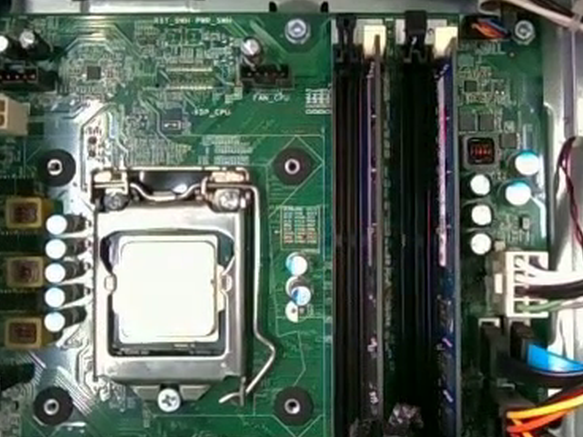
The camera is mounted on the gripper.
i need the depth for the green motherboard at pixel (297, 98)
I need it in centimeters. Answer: 20.0 centimeters
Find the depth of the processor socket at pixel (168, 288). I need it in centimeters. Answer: 19.6 centimeters
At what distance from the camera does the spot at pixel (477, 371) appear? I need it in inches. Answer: 7.5 inches
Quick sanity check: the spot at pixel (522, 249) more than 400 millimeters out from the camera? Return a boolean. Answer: false
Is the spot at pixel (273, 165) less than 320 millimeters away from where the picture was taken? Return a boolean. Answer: true
